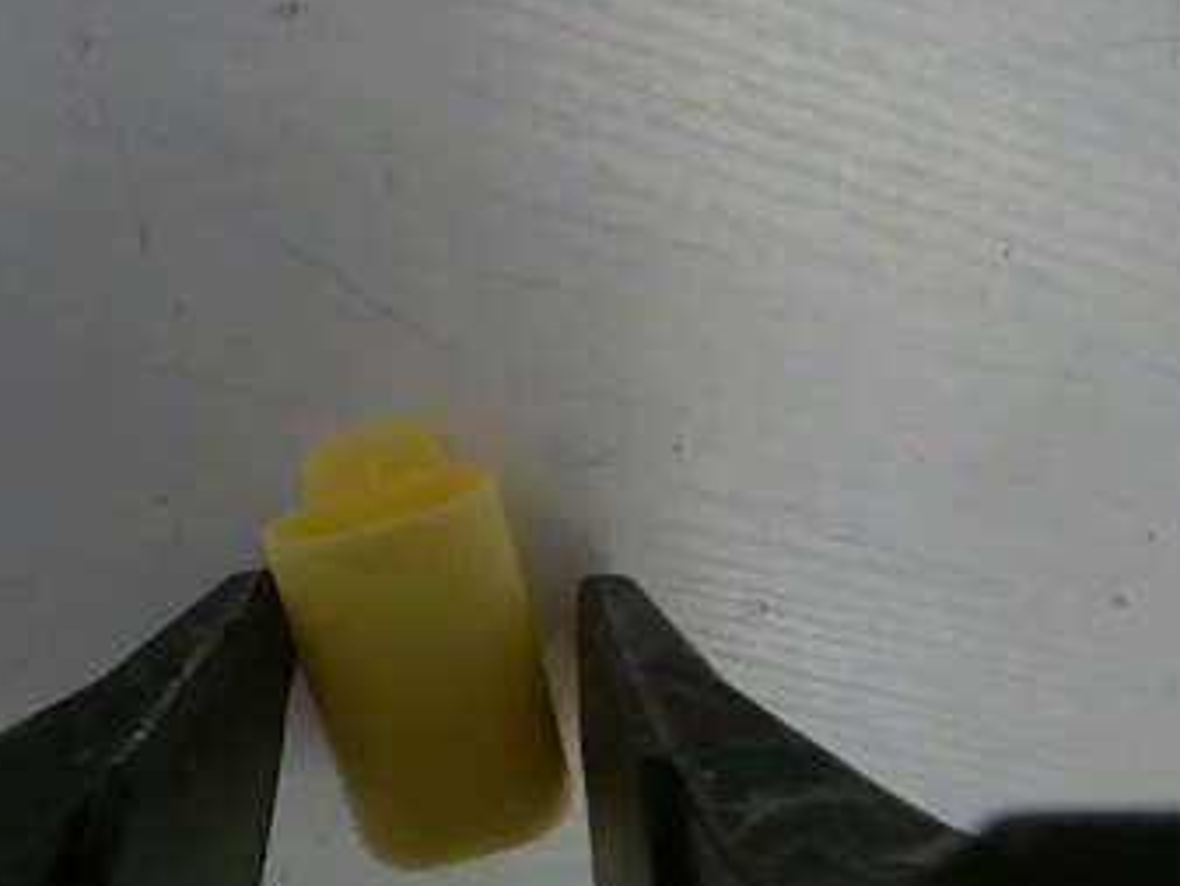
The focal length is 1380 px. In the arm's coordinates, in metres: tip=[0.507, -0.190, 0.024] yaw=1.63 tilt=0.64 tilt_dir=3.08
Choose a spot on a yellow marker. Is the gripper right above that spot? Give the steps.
Yellow marker: pixel (400, 572)
Spot straight below the gripper: (428, 601)
Error right in the picture ≈ -0.004 m
Error up in the picture ≈ 0.008 m
Picture right, in the arm's axes = (cos(yaw), sin(yaw)) = (cos(1.63), sin(1.63)) = (-0.059, 0.998)
Picture up, in the arm's axes = (-sin(yaw), cos(yaw)) = (-0.998, -0.059)
Move = error right × picture right + error up × picture up = -0.004 × (-0.059, 0.998) + 0.008 × (-0.998, -0.059) = (-0.008, -0.004) m
Goal = tip + move = (0.507, -0.190) + (-0.008, -0.004) = (0.499, -0.194) m
Distance to move = √((-0.008)² + (-0.004)²) = 0.009 m
Lined up (within 0.02 m)? 0.009 < 0.02, so yes
